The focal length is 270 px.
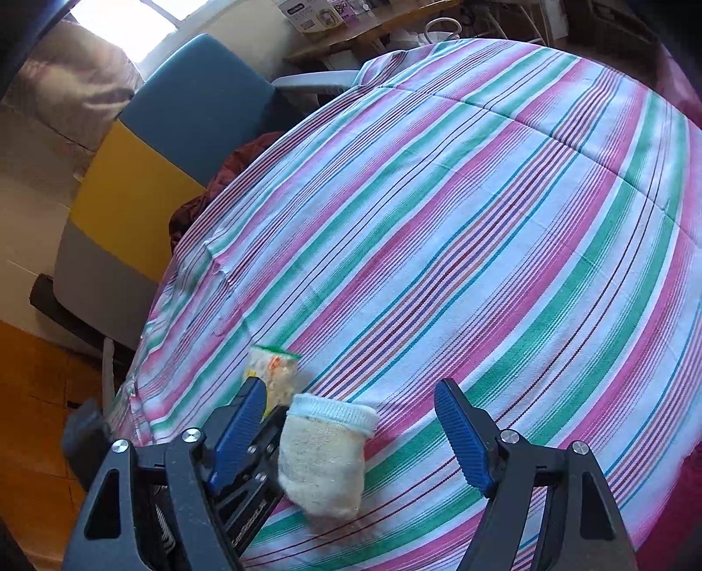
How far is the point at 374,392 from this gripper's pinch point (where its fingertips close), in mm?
45

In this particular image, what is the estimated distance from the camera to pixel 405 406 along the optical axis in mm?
154

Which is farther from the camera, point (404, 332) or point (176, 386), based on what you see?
point (176, 386)

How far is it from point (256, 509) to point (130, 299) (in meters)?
1.018

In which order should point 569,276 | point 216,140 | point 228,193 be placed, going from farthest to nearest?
point 216,140 → point 228,193 → point 569,276

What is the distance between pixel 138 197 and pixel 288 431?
0.872m

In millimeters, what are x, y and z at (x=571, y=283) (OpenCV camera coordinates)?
(134, -15, 122)

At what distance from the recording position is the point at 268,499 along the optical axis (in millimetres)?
123

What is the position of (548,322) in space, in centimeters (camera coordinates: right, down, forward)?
(11.4, 0.9, 12.5)

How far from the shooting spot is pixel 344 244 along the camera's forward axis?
0.222m

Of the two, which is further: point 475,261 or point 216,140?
point 216,140

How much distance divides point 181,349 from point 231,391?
134 mm

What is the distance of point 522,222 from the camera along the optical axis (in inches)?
5.91

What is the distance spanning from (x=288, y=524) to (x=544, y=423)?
0.195 metres

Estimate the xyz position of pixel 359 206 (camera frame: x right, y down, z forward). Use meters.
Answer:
(0.009, -0.089, 0.227)

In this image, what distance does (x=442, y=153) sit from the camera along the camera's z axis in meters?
0.201

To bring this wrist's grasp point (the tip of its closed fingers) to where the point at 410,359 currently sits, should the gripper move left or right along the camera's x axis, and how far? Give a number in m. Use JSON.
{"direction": "right", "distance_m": 0.037}

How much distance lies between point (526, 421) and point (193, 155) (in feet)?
2.988

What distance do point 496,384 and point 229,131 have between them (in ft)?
2.839

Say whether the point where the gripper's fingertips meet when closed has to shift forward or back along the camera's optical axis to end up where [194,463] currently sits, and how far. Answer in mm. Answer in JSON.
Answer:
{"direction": "back", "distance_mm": 71}

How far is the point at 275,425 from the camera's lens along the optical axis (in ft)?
0.566

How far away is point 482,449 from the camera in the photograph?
0.067m

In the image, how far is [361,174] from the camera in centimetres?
24.1

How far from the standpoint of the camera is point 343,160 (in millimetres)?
262

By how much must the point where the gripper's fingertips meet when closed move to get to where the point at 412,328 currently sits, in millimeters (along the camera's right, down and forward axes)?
(39, -23, 41)

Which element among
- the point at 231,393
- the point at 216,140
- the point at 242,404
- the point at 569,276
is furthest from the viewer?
the point at 216,140

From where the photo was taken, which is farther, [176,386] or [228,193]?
[228,193]
